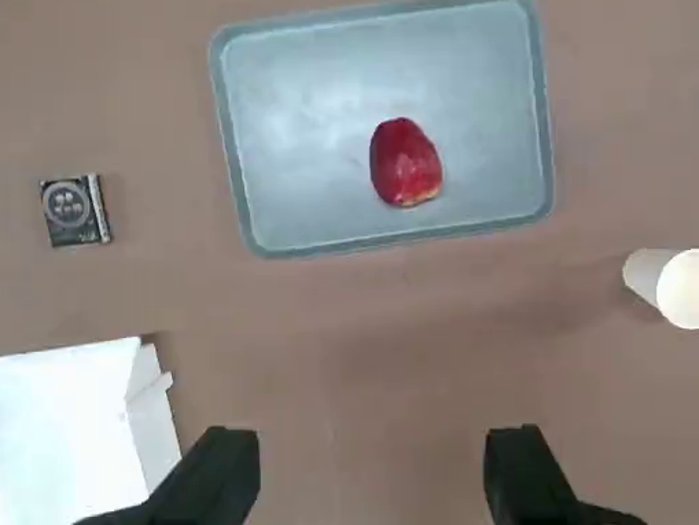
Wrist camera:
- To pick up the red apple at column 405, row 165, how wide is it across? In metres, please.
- roughly 0.071 metres
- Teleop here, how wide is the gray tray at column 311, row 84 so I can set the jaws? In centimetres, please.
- Around 25.1 centimetres across.
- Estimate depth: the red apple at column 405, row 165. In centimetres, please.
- 50.3 centimetres.
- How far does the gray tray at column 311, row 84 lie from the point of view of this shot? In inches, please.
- The camera is 22.3 inches from the gray tray at column 311, row 84.
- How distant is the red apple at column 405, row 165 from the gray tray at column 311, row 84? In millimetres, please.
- Straight line: 155 millimetres.
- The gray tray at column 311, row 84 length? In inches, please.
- I'd guess 13.9 inches.
